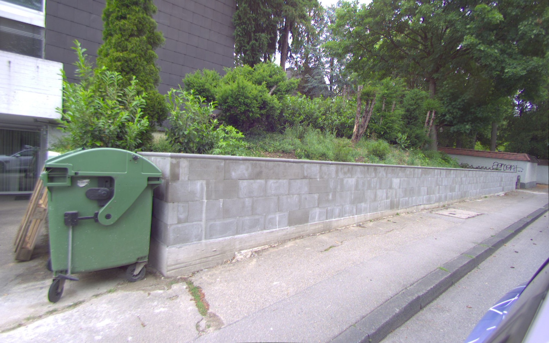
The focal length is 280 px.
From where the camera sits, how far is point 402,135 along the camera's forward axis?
12959 mm

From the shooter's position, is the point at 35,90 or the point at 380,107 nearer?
the point at 35,90

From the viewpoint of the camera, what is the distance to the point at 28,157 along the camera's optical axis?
8884 millimetres

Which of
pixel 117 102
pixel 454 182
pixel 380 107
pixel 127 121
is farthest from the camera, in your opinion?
pixel 380 107

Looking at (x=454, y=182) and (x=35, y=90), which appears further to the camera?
(x=454, y=182)

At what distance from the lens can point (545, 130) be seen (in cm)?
1883

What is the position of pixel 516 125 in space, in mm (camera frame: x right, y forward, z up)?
(19880, 22996, 3366)

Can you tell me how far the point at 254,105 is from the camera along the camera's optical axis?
6.33 m

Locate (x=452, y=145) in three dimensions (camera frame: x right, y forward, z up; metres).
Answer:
(15.98, 24.93, 1.90)

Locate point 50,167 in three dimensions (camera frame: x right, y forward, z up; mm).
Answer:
(-2028, 2612, 11)

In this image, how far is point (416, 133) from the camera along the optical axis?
1309 centimetres

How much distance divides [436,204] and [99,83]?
9236 mm

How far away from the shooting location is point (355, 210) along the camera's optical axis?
19.2 feet

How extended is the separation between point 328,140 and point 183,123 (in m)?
4.91

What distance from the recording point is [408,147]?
1293 cm

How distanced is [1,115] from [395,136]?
1490 centimetres

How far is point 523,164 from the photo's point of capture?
18.8 metres

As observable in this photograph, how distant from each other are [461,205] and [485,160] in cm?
1407

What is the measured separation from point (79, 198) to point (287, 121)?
5960 millimetres

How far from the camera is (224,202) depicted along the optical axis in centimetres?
379

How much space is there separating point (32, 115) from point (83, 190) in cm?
555

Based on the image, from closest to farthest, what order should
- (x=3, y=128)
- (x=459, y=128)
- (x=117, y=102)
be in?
(x=117, y=102) < (x=3, y=128) < (x=459, y=128)

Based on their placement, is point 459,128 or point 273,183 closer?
point 273,183
